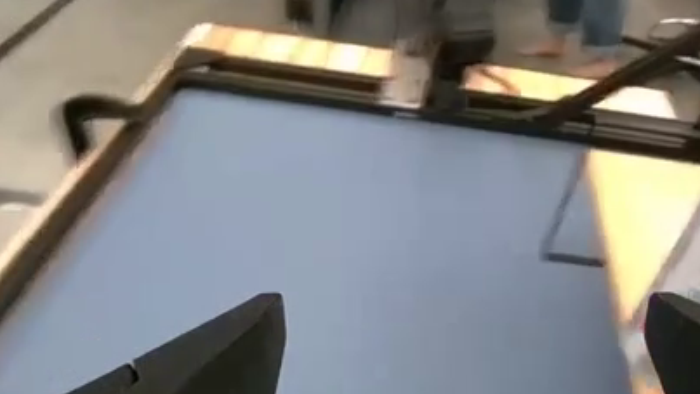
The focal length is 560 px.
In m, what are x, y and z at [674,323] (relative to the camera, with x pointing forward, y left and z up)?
(0.091, -0.056, -0.022)

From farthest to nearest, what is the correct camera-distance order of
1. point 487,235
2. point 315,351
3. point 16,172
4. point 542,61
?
point 542,61, point 16,172, point 487,235, point 315,351

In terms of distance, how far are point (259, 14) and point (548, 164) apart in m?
2.282

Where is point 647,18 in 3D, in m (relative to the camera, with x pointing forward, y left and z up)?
(2.883, -1.594, 0.963)

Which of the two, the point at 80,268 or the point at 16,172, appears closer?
the point at 80,268

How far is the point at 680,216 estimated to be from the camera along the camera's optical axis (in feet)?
1.443

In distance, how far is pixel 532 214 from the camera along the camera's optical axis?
0.677m

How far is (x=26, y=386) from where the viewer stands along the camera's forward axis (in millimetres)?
487

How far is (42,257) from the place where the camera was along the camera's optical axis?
0.579 metres

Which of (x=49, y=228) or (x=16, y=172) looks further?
(x=16, y=172)

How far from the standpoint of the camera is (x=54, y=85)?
2.221m

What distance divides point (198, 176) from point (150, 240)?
0.112 meters

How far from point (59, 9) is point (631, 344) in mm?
2903

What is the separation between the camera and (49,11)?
265.6cm

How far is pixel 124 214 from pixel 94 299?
11.6cm

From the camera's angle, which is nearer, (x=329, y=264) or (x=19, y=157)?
(x=329, y=264)

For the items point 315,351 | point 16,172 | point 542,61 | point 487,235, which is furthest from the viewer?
point 542,61

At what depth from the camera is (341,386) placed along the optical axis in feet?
1.639

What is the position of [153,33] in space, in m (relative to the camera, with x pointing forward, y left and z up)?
(2.557, 0.833, 0.699)

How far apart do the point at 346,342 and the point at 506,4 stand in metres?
2.789

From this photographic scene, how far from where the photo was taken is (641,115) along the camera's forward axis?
0.796 meters

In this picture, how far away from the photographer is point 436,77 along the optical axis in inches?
30.08

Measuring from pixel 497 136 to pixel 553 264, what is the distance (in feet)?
0.813
